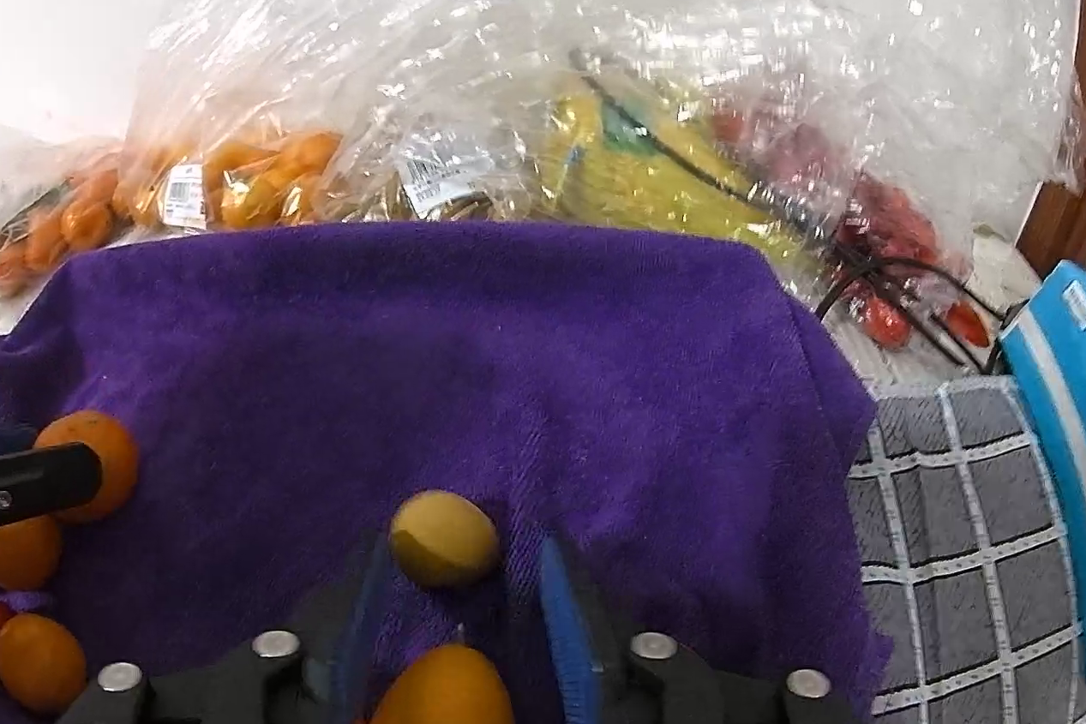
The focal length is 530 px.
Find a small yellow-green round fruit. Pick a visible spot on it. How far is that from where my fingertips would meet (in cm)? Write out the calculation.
Where the fingertips would meet: at (469, 557), depth ≈ 12.9 cm
Small yellow-green round fruit: at (442, 537), depth ≈ 12.2 cm
Forward = object depth - fingertip depth = 12.2 - 12.9 = -0.7 cm
Right of the fingertips ≈ -0.6 cm
Down from the fingertips ≈ -0.7 cm
Total distance = √(forward² + right² + down²) = √((-0.7)² + (-0.6)² + (-0.7)²) = 1.2 cm
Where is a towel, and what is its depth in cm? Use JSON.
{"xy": [637, 394], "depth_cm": 16.3}
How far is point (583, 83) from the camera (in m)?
0.190
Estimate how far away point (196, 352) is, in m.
0.204
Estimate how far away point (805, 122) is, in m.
0.151
